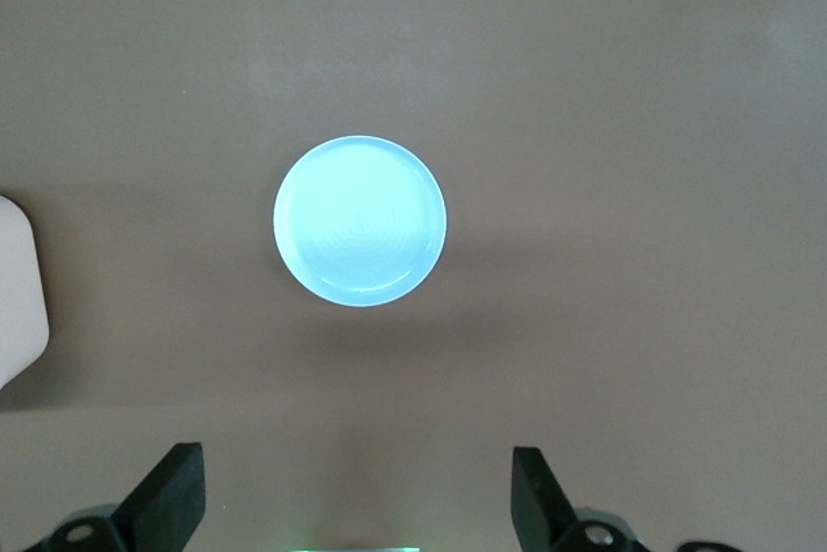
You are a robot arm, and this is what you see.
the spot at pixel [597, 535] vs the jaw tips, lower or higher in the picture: lower
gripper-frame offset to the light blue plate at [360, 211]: left: 2.7 centimeters / up: 7.2 centimeters / forward: 42.8 centimeters
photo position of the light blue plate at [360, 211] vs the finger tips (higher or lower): higher
